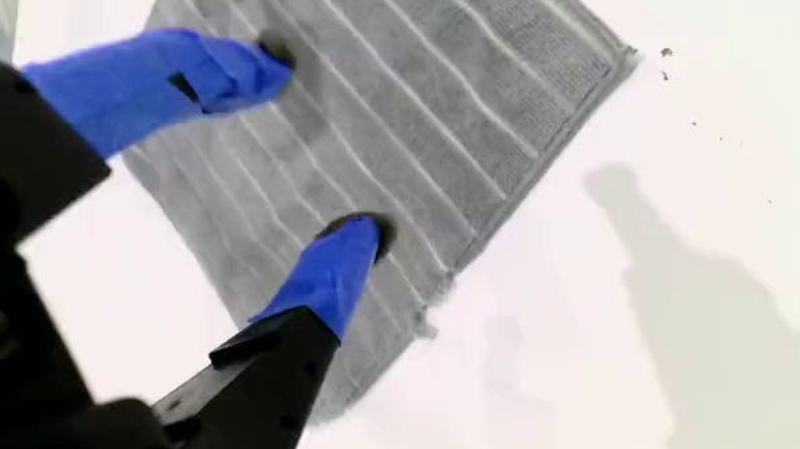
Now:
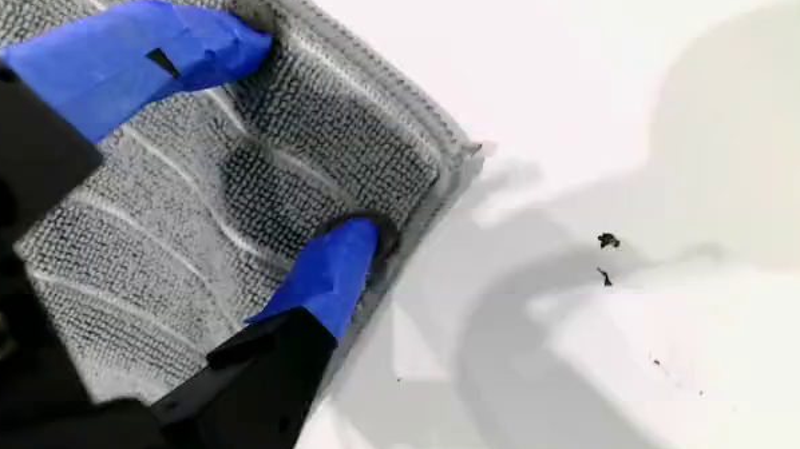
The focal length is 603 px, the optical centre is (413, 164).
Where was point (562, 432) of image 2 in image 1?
[681, 273]
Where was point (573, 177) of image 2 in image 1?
[694, 79]
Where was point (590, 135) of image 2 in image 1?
[705, 51]
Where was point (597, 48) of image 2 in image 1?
out of view
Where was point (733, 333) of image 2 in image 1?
out of view
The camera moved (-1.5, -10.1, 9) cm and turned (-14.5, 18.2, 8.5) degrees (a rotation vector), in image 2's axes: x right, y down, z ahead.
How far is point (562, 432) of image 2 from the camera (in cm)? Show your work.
In image 1: (681, 273)
Lens distortion: small
Corrected for the turn = (681, 273) rotated by (14.5, -18.2, -8.5) degrees = (474, 92)
Parallax in y = 92 - 432 = -340 px
Pixels from centre = 92 - 164 = -72 px
Depth = (focal length · move down - pixels from centre · move ahead) / parallax = (603 · (-10.1) - (-72) · 9) / (-340) = (-6090.3 - (-648)) / (-340) = -5442.3 / (-340) = 16.0 cm
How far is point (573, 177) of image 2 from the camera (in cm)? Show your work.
In image 1: (694, 79)
Lens distortion: small
Corrected for the turn = (694, 79) rotated by (14.5, -18.2, -8.5) degrees = (470, -99)
Parallax in y = -99 - 177 = -276 px
Pixels from centre = -99 - 164 = -263 px
Depth = (focal length · move down - pixels from centre · move ahead) / parallax = (603 · (-10.1) - (-263) · 9) / (-276) = (-6090.3 - (-2367)) / (-276) = -3723.3 / (-276) = 13.5 cm
